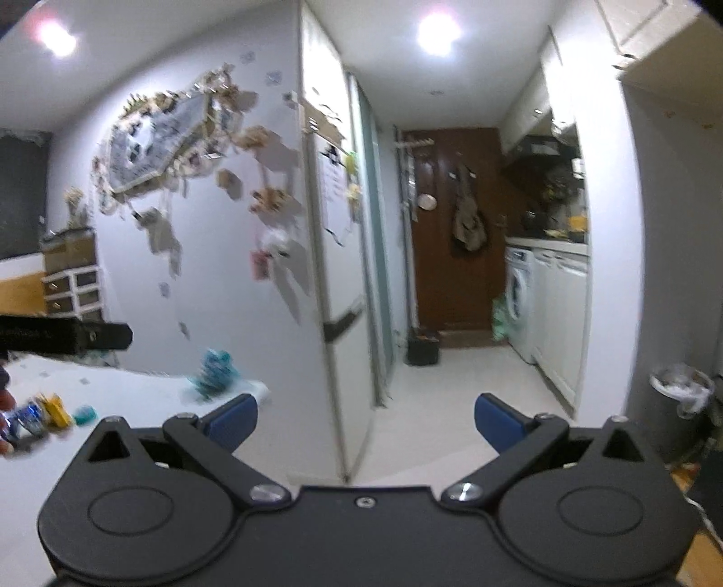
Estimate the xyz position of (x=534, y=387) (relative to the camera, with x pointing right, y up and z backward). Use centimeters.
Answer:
(106.8, -48.3, -197.1)

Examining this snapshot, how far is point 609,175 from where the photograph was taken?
3.029 ft

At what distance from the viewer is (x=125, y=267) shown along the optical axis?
4.045 feet

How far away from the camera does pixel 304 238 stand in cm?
106.1

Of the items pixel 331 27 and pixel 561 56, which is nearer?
pixel 561 56

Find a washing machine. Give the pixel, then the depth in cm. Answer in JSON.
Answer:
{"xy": [520, 294], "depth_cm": 235.9}

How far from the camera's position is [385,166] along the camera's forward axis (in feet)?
8.683

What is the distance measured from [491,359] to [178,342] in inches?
86.79

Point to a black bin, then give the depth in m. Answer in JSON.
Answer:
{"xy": [423, 347], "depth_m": 2.539}

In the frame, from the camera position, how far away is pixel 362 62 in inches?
59.17

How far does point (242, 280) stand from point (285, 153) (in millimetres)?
467

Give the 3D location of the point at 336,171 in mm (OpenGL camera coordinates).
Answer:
(-130, 549, -1221)

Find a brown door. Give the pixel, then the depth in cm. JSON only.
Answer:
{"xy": [452, 235], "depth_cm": 298.7}

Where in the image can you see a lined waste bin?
(683, 393)

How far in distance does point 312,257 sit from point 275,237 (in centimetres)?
14.3

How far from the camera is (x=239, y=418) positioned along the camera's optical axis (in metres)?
0.112

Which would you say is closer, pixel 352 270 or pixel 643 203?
pixel 643 203

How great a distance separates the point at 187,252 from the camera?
1152 mm

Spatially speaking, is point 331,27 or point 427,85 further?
point 427,85

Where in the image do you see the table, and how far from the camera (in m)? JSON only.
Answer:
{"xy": [113, 398], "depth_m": 0.518}

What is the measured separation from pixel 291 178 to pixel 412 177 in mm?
2029

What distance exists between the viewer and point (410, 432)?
168.0cm

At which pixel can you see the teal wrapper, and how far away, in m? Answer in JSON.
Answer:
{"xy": [215, 373], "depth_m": 0.542}
